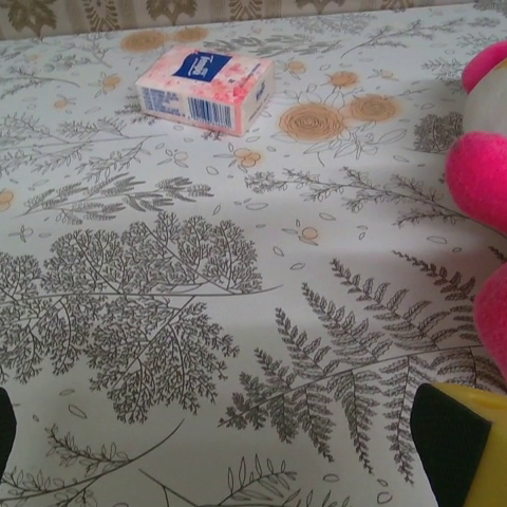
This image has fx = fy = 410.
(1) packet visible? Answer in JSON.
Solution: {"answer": true}
